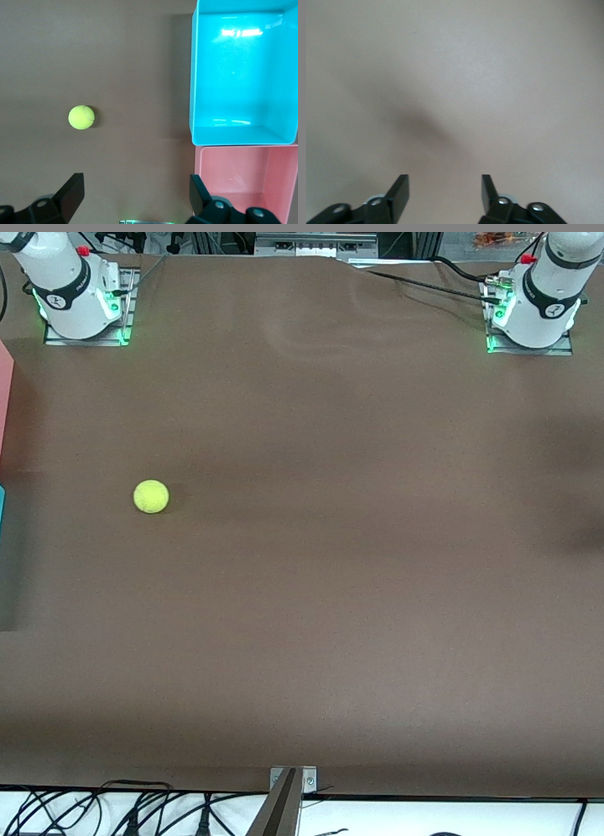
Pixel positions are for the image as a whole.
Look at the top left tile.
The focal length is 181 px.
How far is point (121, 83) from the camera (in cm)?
49.9
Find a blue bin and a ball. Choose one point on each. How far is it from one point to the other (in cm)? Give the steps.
Blue bin: at (193, 69), depth ≈ 40.6 cm
Ball: at (81, 117), depth ≈ 48.2 cm
Difference in the image plane ≈ 30.2 cm
Depth difference = 48.2 - 40.6 = 7.6 cm
Distance = sqrt(difference in the image plane^2 + depth difference^2) = sqrt(30.2^2 + 7.6^2) = 31.1 cm
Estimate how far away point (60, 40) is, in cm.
47.3
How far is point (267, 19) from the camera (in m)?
0.443
